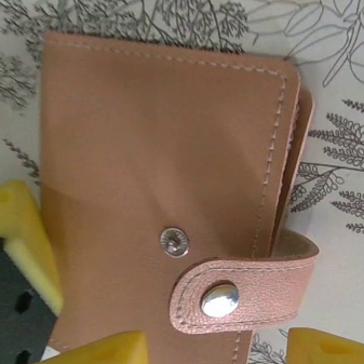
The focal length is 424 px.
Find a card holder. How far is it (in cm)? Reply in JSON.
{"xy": [161, 179], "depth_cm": 11.9}
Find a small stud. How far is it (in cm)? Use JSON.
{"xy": [175, 242], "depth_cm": 12.2}
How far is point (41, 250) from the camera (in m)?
0.123
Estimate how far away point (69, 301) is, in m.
0.141
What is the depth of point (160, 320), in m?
0.131
